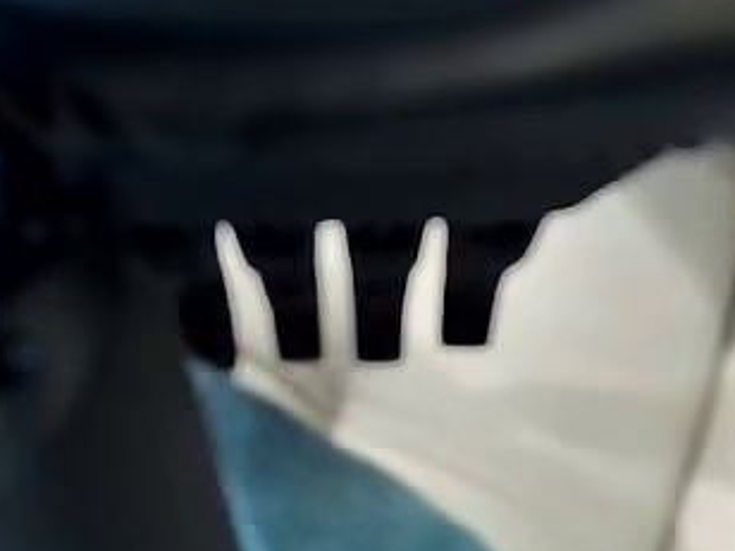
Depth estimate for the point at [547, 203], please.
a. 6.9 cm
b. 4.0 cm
a.
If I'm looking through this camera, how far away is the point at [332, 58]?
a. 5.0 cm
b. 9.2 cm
a.
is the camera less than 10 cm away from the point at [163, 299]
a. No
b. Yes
b.
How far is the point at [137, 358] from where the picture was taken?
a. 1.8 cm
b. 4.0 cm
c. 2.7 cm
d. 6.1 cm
d.
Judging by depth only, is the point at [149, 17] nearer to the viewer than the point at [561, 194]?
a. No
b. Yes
b.
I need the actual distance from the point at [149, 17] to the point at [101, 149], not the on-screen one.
1.2 cm.
